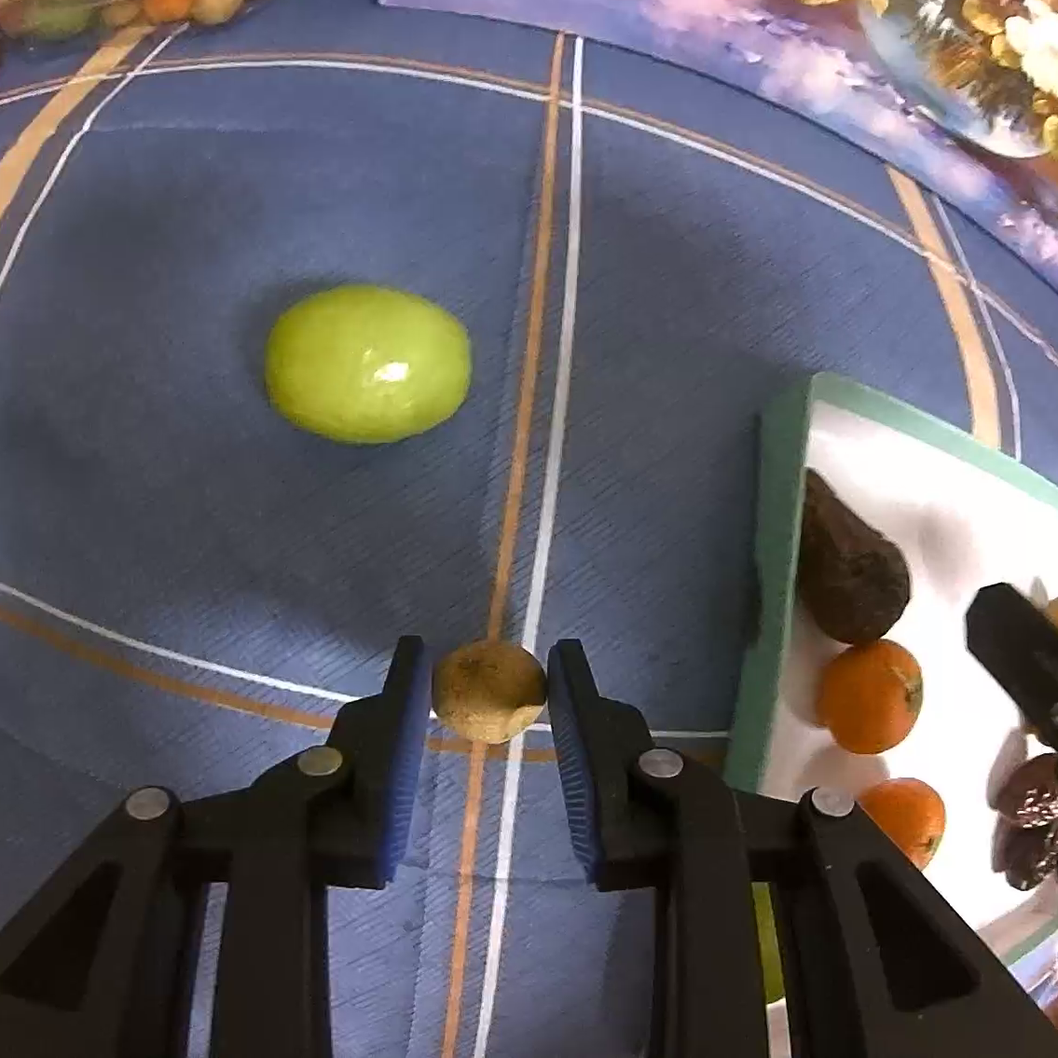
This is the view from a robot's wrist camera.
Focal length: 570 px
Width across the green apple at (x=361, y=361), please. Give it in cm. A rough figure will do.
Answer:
Just about 5 cm.
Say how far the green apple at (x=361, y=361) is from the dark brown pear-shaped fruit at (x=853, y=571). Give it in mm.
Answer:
~138 mm
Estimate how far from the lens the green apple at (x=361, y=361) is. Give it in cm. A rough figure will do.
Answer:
12 cm.
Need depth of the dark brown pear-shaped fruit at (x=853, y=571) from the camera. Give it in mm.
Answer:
It's 132 mm away.
